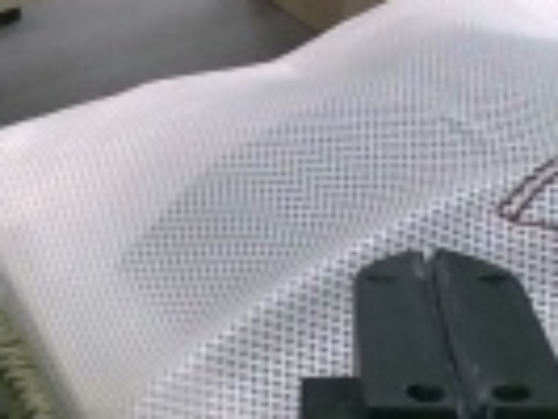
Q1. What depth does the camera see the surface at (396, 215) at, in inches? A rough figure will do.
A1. about 13 in

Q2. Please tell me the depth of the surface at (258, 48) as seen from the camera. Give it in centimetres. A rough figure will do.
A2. about 196 cm

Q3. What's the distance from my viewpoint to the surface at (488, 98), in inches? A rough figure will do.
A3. about 15 in

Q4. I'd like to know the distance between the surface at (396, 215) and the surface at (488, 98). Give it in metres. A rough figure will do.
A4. about 0.08 m

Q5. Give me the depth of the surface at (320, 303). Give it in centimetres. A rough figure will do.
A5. about 30 cm

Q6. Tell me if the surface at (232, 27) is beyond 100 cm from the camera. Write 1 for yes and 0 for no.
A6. 1

